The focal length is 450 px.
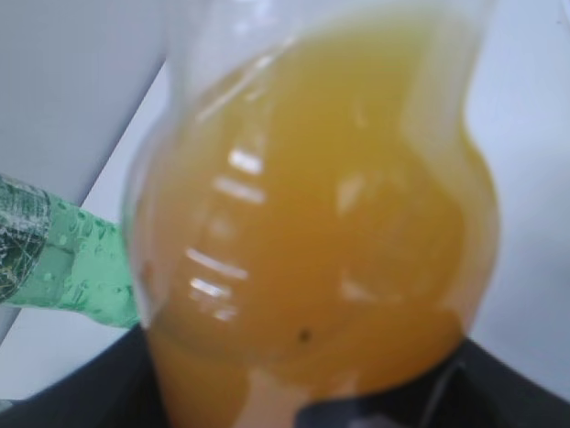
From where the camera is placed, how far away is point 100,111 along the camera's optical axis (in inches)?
14.18

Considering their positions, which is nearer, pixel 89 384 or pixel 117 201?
pixel 89 384

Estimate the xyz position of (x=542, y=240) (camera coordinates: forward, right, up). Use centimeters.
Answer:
(18.9, 10.7, -1.1)

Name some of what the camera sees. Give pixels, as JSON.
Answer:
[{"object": "NFC orange juice", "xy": [311, 233]}]

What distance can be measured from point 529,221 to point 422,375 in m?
0.136

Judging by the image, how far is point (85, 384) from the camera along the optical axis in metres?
0.076

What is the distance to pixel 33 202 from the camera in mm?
215

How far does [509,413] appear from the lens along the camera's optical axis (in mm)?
66

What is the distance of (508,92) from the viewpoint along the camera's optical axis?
222 mm

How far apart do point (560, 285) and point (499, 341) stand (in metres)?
0.032

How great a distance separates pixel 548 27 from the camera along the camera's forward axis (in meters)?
0.224

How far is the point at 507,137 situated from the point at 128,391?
0.201 meters

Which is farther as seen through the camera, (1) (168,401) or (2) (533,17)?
(2) (533,17)

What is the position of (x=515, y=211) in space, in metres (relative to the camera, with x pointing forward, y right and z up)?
(0.199, 0.101, 0.001)

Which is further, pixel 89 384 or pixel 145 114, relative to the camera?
pixel 145 114

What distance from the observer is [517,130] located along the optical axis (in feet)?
0.695

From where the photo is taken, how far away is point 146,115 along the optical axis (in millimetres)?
366

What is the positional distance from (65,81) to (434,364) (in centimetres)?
34.2
